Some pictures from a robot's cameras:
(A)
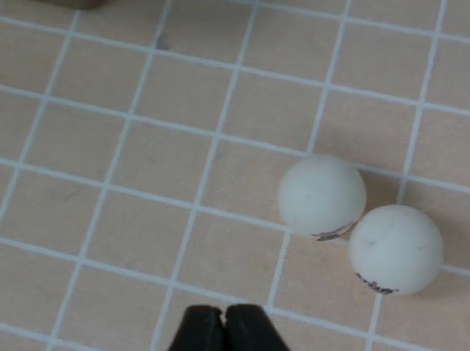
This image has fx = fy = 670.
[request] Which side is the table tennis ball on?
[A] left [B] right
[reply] [B] right
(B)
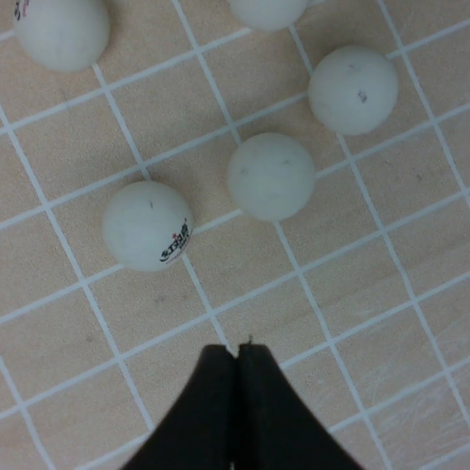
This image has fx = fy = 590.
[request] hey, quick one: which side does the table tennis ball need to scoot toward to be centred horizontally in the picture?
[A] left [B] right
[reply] [A] left
